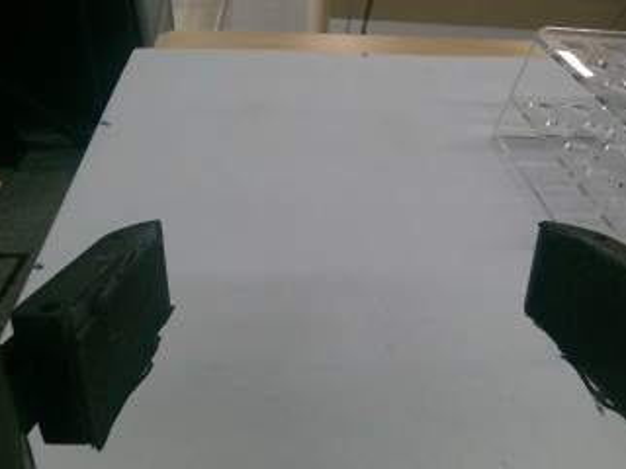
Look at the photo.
| measured depth of the surface at (257,227) | 8.5 inches |
| measured depth of the surface at (40,83) | 48.1 inches |
| measured depth of the surface at (382,419) | 6.1 inches |
| measured depth of the surface at (272,153) | 10.4 inches |
| measured depth of the surface at (390,237) | 8.7 inches |
